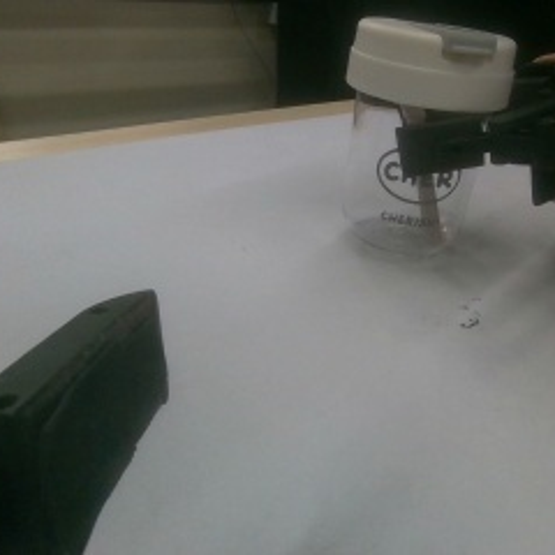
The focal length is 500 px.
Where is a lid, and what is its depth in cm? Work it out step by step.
Position in the image: (431, 65)
Edges: (349, 54), (512, 77)
Size in pixels = sqrt((512 - 349)^2 + (77 - 54)^2) = 165 px
Physical size ≈ 7.5 cm
Depth = focal length * physical size / size in pixels = 500 * 7.5 / 165 = 22.7 cm
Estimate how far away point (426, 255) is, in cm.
28.6
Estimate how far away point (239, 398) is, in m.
0.19
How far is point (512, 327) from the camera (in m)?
0.25
